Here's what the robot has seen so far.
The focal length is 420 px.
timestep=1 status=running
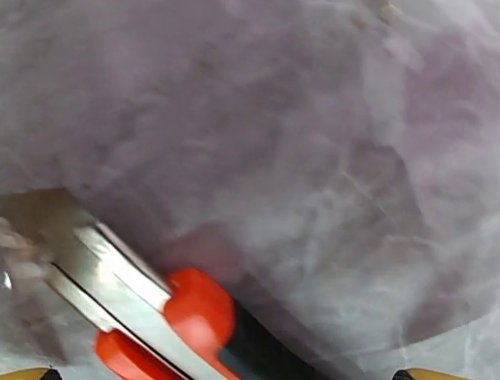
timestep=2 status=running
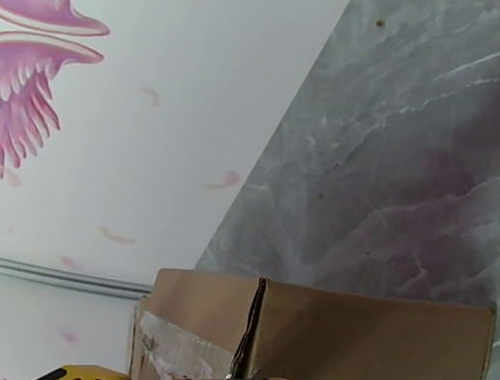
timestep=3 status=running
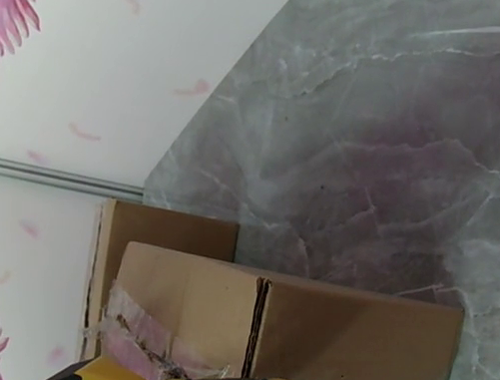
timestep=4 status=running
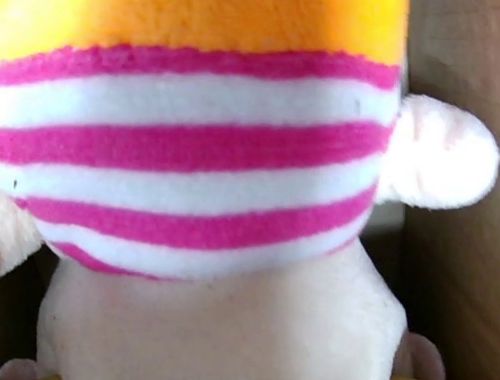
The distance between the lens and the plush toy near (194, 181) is six centimetres.
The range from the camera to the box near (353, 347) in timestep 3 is seventeen centimetres.
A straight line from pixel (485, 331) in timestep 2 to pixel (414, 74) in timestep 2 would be twenty-two centimetres long.
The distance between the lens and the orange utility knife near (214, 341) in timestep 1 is eight centimetres.
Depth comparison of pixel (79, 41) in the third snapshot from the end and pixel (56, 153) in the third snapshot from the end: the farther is pixel (56, 153) in the third snapshot from the end.
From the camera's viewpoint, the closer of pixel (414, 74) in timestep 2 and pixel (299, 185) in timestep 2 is pixel (414, 74) in timestep 2.
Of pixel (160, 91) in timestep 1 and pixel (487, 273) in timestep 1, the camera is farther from pixel (487, 273) in timestep 1.
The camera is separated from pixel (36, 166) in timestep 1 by seven centimetres.
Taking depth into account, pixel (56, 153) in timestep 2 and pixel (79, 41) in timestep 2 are twenty-one centimetres apart.
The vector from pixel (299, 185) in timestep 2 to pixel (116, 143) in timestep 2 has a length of twenty-nine centimetres.
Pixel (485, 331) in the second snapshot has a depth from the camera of twenty-one centimetres.
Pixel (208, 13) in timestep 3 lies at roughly fifty-five centimetres from the camera.
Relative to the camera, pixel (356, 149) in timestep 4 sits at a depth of seven centimetres.
